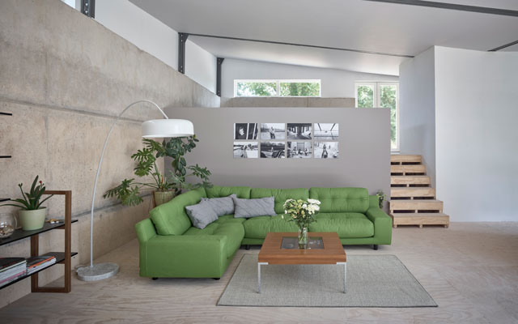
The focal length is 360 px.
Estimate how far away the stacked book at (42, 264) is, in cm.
340.0
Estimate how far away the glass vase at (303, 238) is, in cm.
409.8
